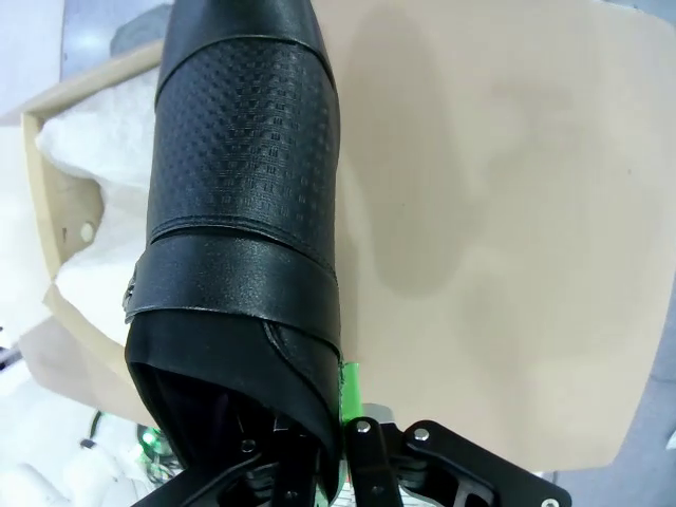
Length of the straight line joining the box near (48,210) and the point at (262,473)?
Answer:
0.445 meters
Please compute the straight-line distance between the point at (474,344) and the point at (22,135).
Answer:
0.575 meters
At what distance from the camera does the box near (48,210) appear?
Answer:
0.367 meters
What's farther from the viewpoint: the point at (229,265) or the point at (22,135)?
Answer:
the point at (22,135)
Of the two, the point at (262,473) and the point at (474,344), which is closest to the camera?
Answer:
the point at (262,473)
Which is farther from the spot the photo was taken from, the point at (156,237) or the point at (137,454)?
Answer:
the point at (137,454)
